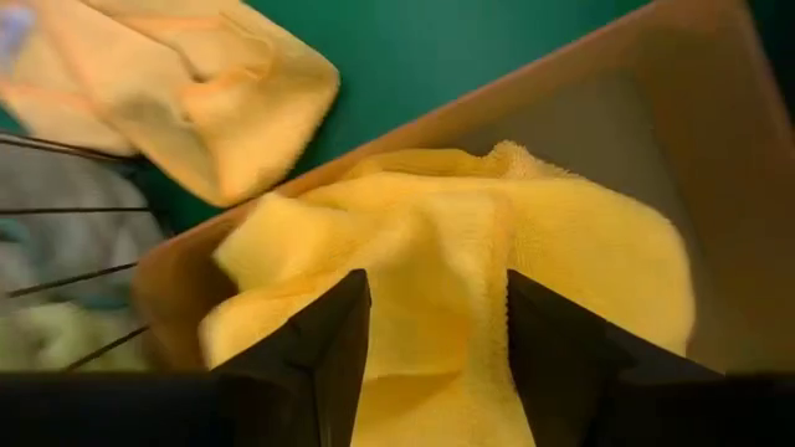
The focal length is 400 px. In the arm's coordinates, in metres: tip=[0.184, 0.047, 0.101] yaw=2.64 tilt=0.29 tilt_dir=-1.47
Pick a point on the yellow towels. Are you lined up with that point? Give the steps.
Yellow towels: at (497, 248)
Spot straight below the gripper: (435, 289)
Gap right in the picture: about 0.017 m
Gap up in the picture: about 0.011 m
Picture right, in the arm's axes = (cos(yaw), sin(yaw)) = (cos(2.64), sin(2.64)) = (-0.877, 0.481)
Picture up, in the arm's axes = (-sin(yaw), cos(yaw)) = (-0.481, -0.877)
Move = gap right * picture right + gap up * picture up = 0.017 * (-0.877, 0.481) + 0.011 * (-0.481, -0.877) = (-0.020, -0.001) m
Goal = tip + move = (0.184, 0.047) + (-0.020, -0.001) = (0.164, 0.046) m
Length of the move = sqrt((-0.020)^2 + (-0.001)^2) = 0.02002 m
Lined up (within 0.02 m)? 0.02002 >= 0.02, so no
